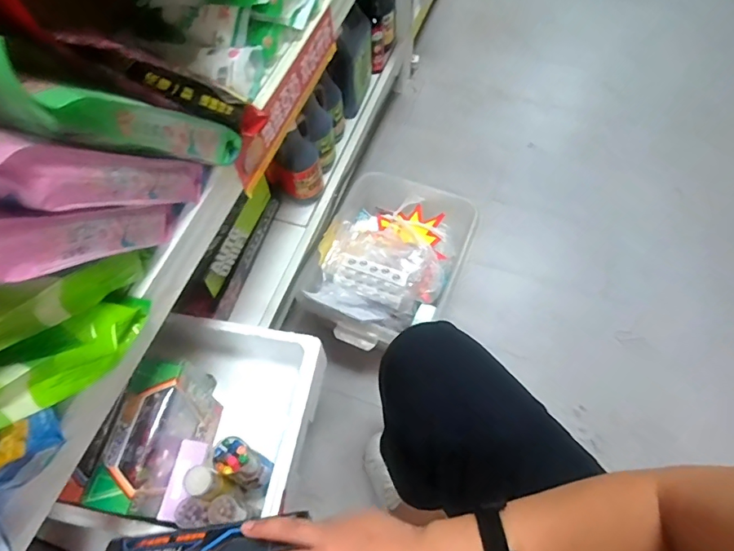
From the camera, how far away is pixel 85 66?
365 millimetres

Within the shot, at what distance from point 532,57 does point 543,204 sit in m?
0.491

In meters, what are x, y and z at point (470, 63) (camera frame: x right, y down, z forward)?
(0.313, -0.645, 1.425)

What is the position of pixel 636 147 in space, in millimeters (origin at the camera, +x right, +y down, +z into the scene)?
(733, -347, 1275)

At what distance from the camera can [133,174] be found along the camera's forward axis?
432mm

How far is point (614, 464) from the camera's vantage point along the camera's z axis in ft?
2.927

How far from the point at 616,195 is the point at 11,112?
4.166ft

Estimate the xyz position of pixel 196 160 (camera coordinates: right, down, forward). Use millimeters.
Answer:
(-193, -129, 528)

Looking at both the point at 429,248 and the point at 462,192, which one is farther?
the point at 462,192

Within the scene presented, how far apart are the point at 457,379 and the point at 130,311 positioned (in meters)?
0.378

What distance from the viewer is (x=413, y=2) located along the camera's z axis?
1.188 meters

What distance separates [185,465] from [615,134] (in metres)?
1.302

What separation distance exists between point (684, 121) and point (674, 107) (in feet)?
0.175

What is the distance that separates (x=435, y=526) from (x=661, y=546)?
0.550 ft

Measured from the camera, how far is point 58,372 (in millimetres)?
394

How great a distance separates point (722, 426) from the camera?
0.872m

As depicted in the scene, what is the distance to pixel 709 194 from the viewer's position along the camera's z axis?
118.7 centimetres

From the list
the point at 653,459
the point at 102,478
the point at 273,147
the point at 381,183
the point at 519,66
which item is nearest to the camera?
the point at 102,478

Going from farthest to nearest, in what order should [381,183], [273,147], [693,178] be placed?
[693,178], [381,183], [273,147]

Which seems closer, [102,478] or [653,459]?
[102,478]

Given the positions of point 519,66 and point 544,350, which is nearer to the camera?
point 544,350

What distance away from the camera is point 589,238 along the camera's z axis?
1.203 m

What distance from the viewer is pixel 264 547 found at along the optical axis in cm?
41.9
